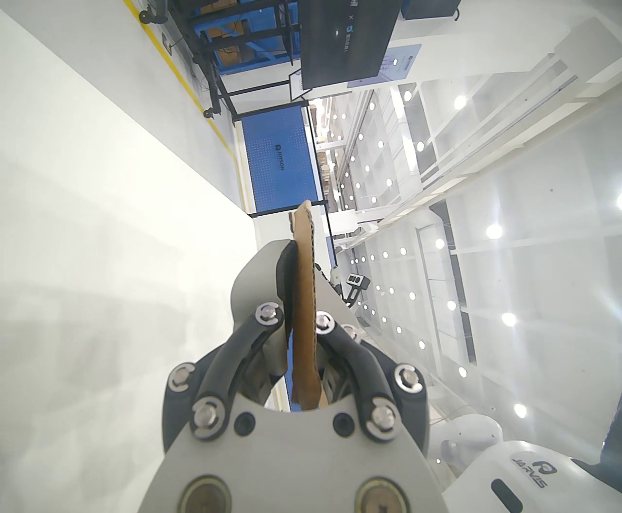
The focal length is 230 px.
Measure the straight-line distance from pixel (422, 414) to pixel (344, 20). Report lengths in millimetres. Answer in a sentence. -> In the real scene, pixel (422, 414) and pixel (344, 20) are separated by 2579 mm, point to point.
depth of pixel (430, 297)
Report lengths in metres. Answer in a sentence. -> The z-distance from the camera to pixel (430, 297) is 5.465 m.
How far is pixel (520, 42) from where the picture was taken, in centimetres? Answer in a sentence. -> The camera sees pixel (520, 42) at a depth of 247.0 cm.
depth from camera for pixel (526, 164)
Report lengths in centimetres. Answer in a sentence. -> Pixel (526, 164) appears at a camera distance of 329.2 cm.
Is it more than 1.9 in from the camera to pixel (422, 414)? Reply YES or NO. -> YES.
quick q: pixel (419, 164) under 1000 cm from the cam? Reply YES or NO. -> YES.
